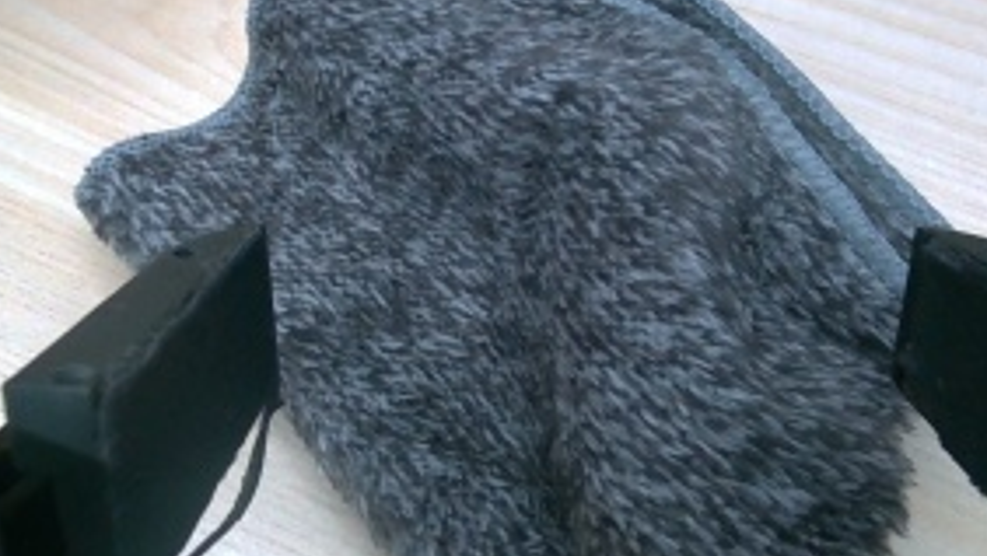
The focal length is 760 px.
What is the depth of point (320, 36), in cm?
15.5
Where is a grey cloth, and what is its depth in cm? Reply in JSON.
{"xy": [565, 298], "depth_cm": 12.6}
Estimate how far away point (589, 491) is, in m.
0.114
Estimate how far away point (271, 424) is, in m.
0.151
